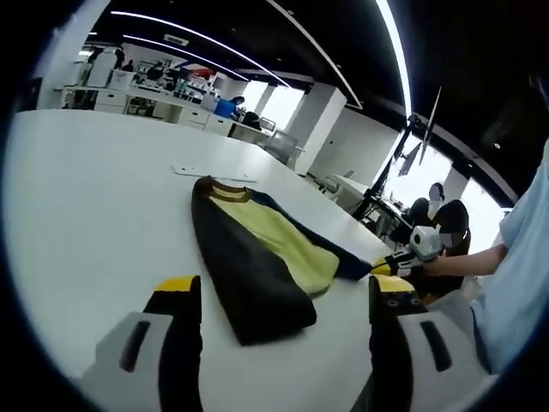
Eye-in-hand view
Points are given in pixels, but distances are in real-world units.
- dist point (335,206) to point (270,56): 188 inches.
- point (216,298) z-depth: 7 inches.
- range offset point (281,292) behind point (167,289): 5 inches.
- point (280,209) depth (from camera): 18 inches.
